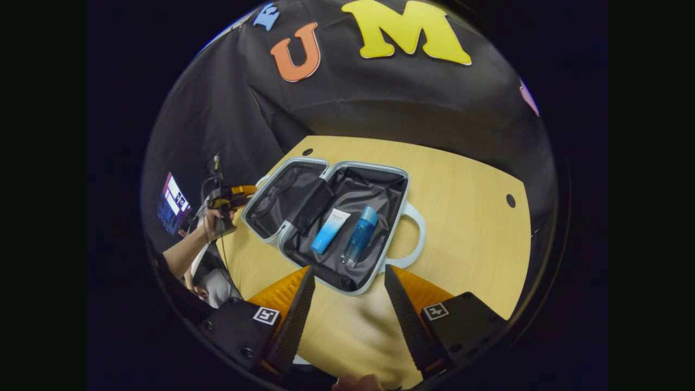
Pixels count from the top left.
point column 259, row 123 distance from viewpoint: 64.9 cm
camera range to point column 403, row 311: 9.3 cm
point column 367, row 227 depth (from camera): 32.8 cm
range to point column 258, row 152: 82.1 cm
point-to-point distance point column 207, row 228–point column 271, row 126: 57.9 cm
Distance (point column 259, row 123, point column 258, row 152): 21.0 cm
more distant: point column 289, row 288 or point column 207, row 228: Point column 207, row 228
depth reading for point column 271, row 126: 67.6 cm
